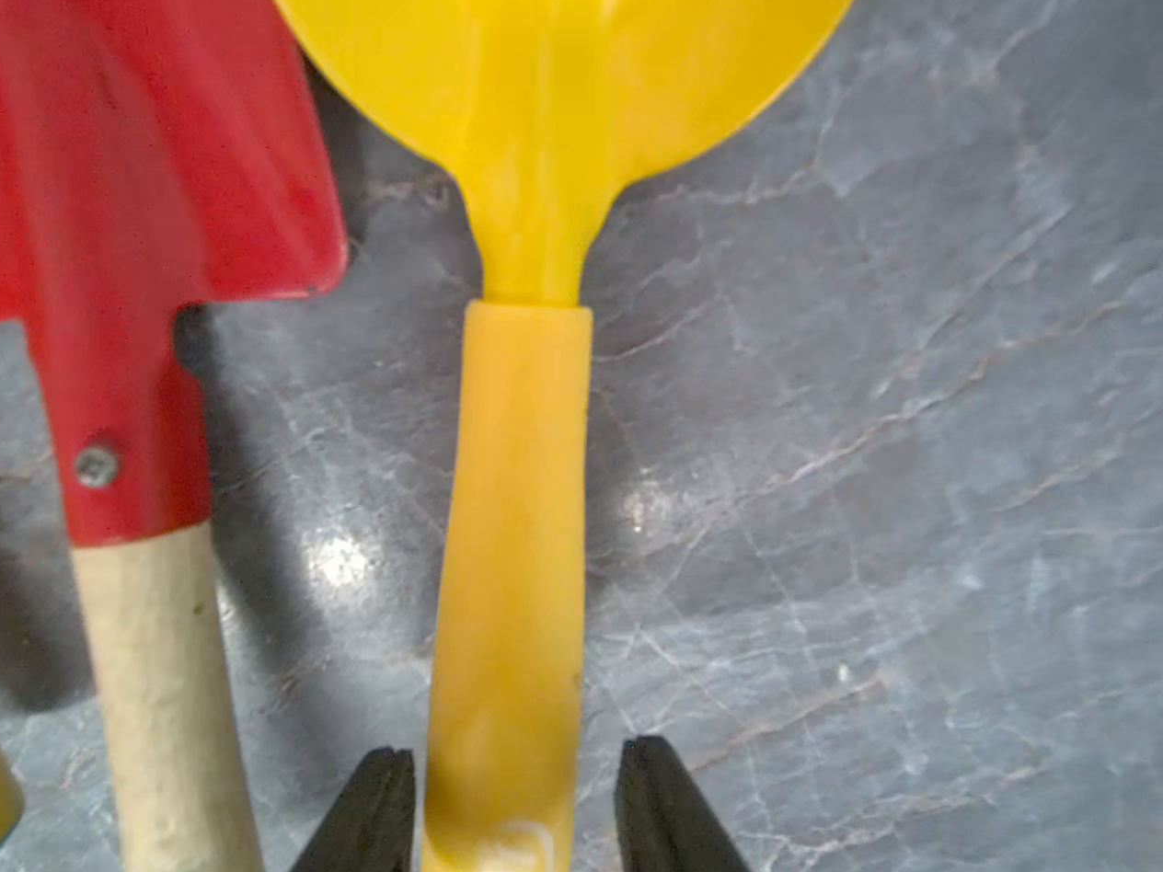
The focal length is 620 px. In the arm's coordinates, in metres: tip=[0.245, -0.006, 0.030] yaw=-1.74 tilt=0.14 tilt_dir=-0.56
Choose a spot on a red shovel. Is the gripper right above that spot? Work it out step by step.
Red shovel: pixel (17, 106)
Spot straight below the gripper: (520, 795)
Offset right in the image ~ -0.065 m
Offset up in the image ~ 0.090 m
Image right, in the arm's axes = (cos(yaw), sin(yaw)) = (cos(-1.74), sin(-1.74)) = (-0.168, -0.986)
Image up, in the arm's axes = (-sin(yaw), cos(yaw)) = (0.986, -0.168)
Move = offset right * image right + offset up * image up = -0.065 * (-0.168, -0.986) + 0.090 * (0.986, -0.168) = (0.100, 0.049) m
New position = tip + move = (0.245, -0.006) + (0.100, 0.049) = (0.345, 0.043) m
Distance to move = sqrt(0.100**2 + 0.049**2) = 0.111 m
Lined up (within 0.02 m)? 0.111 >= 0.02, so no
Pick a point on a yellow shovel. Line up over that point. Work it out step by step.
Yellow shovel: pixel (558, 44)
Spot straight below the gripper: (520, 795)
Offset right in the image ~ 0.005 m
Offset up in the image ~ 0.097 m
Image right, in the arm's axes = (cos(yaw), sin(yaw)) = (cos(-1.74), sin(-1.74)) = (-0.168, -0.986)
Image up, in the arm's axes = (-sin(yaw), cos(yaw)) = (0.986, -0.168)
Move = offset right * image right + offset up * image up = 0.005 * (-0.168, -0.986) + 0.097 * (0.986, -0.168) = (0.095, -0.021) m
New position = tip + move = (0.245, -0.006) + (0.095, -0.021) = (0.340, -0.027) m
Distance to move = sqrt(0.095**2 + (-0.021)**2) = 0.097 m
Lined up before moving (within 0.02 m)? 0.097 >= 0.02, so no
